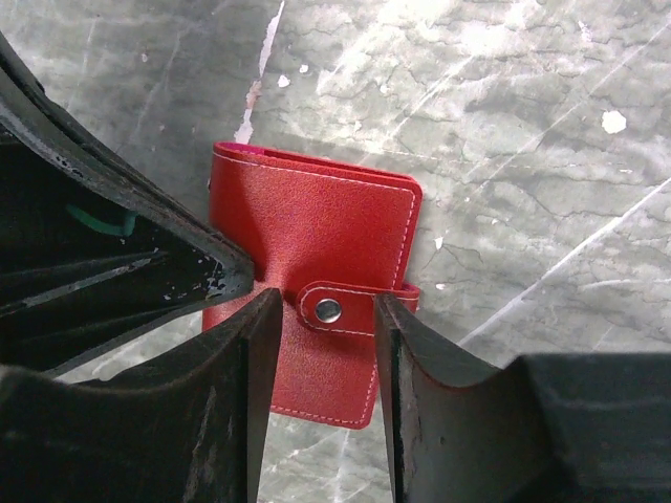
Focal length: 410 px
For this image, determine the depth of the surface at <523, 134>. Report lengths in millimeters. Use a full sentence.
Relative to the camera, the surface at <523, 134> sits at a depth of 139 millimeters.

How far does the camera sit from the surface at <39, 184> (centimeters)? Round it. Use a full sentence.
The camera sees the surface at <39, 184> at a depth of 10 centimeters.

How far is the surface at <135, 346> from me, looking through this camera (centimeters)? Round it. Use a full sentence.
The camera sees the surface at <135, 346> at a depth of 19 centimeters.

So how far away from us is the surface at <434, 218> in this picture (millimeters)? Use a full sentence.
The depth of the surface at <434, 218> is 152 millimeters.

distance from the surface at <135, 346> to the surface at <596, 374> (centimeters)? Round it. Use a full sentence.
distance from the surface at <135, 346> to the surface at <596, 374> is roughly 20 centimeters

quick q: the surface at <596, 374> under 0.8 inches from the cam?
no

